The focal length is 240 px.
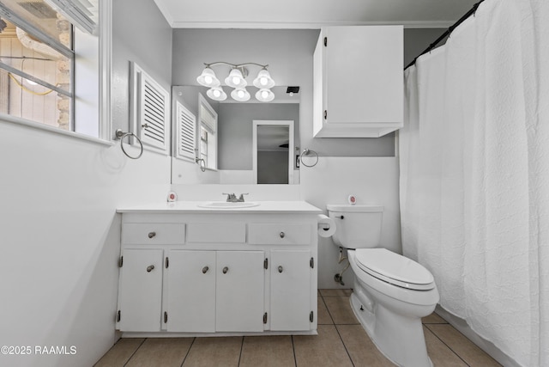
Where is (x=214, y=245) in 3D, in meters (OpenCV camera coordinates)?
(-0.36, 0.37, 1.41)

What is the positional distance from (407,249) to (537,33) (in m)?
1.53

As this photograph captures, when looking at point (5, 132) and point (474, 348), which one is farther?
point (474, 348)

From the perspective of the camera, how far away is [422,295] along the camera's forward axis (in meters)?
1.20

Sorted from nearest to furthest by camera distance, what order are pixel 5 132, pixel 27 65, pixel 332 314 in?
pixel 5 132, pixel 27 65, pixel 332 314

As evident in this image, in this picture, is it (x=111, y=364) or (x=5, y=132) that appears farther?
(x=111, y=364)

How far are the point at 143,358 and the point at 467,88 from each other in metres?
2.39

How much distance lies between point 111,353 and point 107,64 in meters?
1.61

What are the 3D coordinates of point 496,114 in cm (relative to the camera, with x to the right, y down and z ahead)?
(110, -34, 117)

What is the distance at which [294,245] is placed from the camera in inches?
56.0

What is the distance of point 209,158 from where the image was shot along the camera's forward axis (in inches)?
80.7

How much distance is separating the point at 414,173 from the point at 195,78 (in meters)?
2.03

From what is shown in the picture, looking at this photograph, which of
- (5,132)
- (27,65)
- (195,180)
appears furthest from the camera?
(195,180)

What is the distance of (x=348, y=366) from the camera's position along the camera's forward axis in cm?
125

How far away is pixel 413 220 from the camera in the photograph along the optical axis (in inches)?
74.5

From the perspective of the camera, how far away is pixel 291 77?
2119 mm

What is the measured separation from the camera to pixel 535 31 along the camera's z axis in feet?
3.34

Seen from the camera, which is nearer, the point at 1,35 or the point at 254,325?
the point at 1,35

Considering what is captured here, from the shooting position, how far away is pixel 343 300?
192cm

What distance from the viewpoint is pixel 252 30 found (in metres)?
2.12

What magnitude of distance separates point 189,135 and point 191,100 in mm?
312

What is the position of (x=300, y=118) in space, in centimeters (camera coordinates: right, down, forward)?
(23, -58, 211)

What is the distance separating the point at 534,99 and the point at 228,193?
1885mm
